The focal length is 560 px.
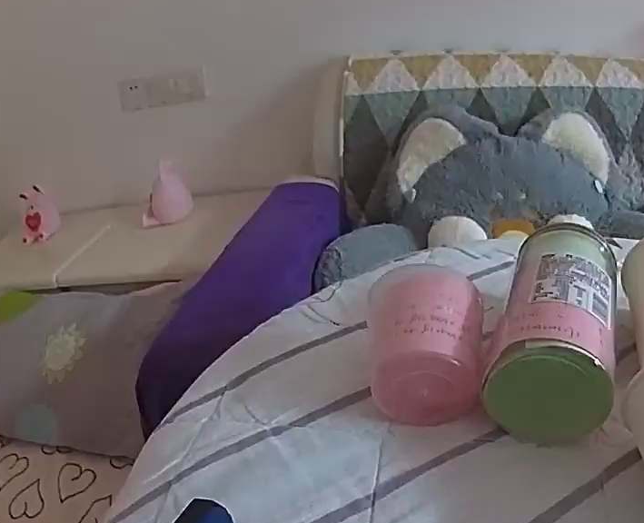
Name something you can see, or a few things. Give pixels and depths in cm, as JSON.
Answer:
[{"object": "pink tub", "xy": [425, 348], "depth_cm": 26.3}, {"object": "pink-and-green can", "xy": [549, 352], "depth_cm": 23.4}, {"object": "white nightstand", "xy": [93, 254], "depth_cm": 125.0}, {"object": "grey plush", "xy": [500, 176], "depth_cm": 87.1}]

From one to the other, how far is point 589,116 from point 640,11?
0.35 metres

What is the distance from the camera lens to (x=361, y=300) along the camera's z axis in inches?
15.87

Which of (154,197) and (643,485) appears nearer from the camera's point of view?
(643,485)

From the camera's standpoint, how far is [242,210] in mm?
1291

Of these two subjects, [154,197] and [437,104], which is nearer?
[437,104]

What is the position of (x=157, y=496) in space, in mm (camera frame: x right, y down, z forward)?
(-91, 116, 266)

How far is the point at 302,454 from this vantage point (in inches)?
10.87

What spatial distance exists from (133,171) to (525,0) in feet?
3.45

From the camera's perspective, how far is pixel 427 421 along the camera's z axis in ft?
0.92

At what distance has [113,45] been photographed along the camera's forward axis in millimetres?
1317

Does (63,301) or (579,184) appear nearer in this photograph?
(579,184)

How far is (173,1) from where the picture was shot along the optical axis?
123.2cm

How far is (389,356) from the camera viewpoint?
0.885 ft

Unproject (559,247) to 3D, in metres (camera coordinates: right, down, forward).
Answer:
(0.136, -0.010, 0.304)

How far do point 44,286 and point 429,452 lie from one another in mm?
1165

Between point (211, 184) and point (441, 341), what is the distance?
1.22m

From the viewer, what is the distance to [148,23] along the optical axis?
50.02 inches
